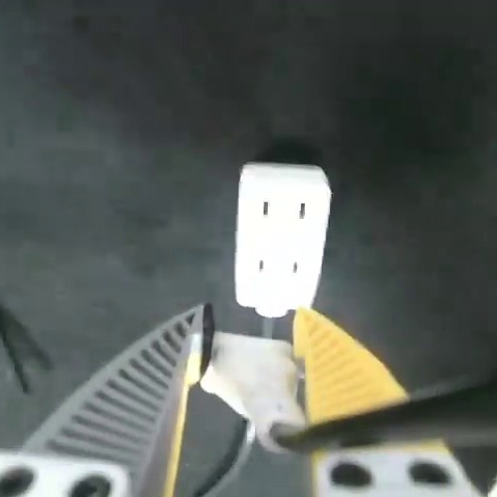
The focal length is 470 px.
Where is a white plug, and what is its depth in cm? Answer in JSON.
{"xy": [283, 198], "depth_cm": 15.2}
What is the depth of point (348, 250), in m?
0.179
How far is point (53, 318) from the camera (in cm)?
19.5
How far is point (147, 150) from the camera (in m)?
0.166
